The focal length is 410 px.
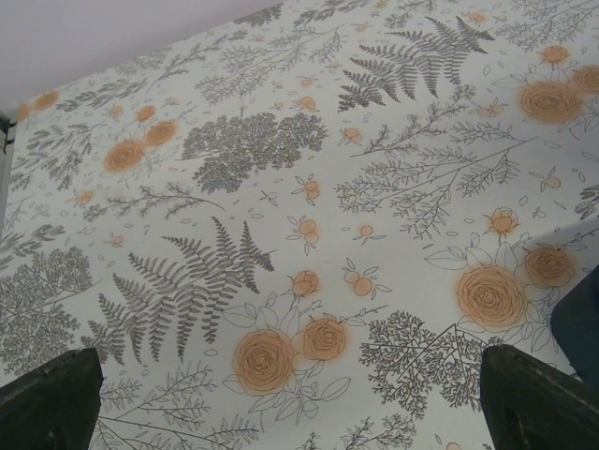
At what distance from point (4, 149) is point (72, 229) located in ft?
0.663

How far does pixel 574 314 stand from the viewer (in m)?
0.212

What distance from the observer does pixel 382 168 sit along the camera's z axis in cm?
31.6

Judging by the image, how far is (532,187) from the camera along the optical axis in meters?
0.286

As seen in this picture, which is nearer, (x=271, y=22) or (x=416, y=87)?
(x=416, y=87)

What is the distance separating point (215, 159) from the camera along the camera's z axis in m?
0.351

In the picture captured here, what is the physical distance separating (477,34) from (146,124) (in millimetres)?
323

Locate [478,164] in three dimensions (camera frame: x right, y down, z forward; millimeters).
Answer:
(131, -44, 303)

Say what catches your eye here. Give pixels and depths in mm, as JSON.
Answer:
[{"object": "floral cloth", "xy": [256, 187], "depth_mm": 326}]

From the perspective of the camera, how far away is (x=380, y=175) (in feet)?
1.025

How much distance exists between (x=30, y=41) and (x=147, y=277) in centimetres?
31.4

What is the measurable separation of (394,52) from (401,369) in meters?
0.284

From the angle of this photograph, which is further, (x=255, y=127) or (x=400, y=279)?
(x=255, y=127)

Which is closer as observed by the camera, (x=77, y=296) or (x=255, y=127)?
(x=77, y=296)

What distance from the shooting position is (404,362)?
0.242m

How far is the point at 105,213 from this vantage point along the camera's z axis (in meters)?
0.341

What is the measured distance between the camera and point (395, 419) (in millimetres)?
227

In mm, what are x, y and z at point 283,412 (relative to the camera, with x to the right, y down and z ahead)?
(-10, 110, 238)
